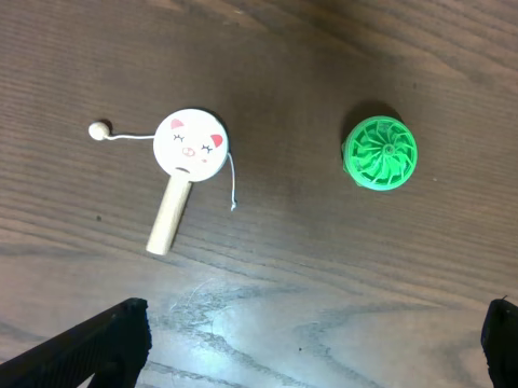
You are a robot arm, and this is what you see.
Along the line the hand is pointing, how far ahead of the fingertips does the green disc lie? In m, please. 0.158 m forward.
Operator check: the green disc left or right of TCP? Hmm, right.
